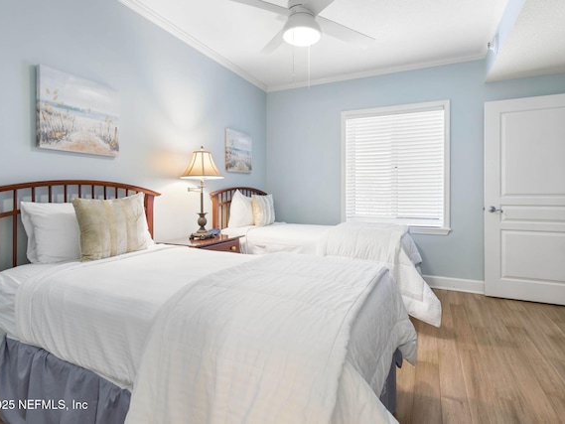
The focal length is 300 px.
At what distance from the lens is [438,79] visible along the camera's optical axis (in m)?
3.58

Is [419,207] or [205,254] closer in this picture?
[205,254]

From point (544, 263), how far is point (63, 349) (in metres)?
4.04

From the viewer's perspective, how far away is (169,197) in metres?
2.96

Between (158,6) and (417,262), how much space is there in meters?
3.25

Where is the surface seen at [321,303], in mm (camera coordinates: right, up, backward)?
(136, -317, -1050)

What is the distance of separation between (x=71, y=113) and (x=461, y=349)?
10.6 ft

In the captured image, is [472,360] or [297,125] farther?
[297,125]

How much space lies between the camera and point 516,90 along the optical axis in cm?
323

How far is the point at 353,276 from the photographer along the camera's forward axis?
1.39 metres

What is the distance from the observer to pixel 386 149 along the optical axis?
12.8ft

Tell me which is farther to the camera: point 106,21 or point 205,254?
point 106,21

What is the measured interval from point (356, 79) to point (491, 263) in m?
2.79

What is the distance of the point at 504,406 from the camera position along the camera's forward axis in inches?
62.9

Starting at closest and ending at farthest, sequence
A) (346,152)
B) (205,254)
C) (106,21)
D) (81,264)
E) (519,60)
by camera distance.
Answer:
(81,264), (205,254), (106,21), (519,60), (346,152)

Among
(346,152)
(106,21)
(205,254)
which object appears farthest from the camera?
(346,152)

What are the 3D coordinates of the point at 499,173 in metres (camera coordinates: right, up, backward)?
(2.38, 0.42, -3.22)

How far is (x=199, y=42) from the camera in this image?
319cm

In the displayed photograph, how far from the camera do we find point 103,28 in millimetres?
2327

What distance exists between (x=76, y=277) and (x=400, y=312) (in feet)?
5.14

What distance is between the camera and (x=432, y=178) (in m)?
3.67

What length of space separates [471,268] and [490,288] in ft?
0.95

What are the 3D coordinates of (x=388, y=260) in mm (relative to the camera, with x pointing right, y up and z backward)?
(911, -416, -2553)
